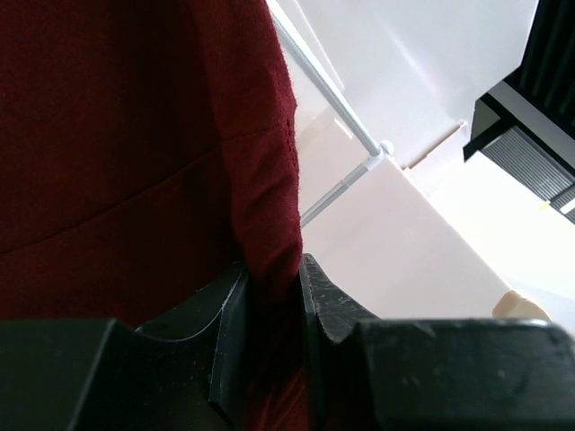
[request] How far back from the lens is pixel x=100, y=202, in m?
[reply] 0.145m.
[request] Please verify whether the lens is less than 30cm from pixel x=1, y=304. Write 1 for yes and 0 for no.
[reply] 1
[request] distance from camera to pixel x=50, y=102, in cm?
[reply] 13.4cm.
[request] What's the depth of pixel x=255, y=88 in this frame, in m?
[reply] 0.108m.
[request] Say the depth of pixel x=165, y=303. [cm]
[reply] 15.7cm.
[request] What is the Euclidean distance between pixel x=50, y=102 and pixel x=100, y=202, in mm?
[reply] 42mm.
